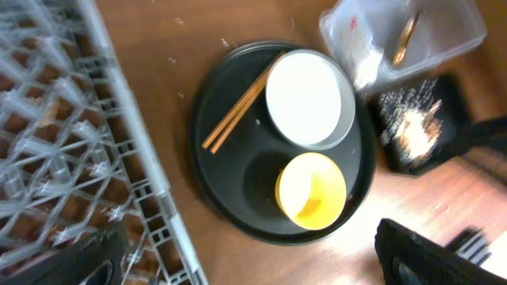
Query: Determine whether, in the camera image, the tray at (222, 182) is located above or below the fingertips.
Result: Above
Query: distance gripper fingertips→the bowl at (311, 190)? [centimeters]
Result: Approximately 38.7 centimeters
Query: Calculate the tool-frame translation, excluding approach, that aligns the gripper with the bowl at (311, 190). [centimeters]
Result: Right 10.4 centimeters, down 20.8 centimeters
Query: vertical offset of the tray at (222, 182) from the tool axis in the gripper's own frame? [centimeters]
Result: Down 16.8 centimeters
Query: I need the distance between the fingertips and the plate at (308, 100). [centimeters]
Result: Approximately 43.1 centimeters
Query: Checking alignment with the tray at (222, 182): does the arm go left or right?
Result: Left
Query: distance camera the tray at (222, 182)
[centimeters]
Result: Approximately 41.7 centimeters
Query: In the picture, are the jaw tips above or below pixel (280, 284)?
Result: Above
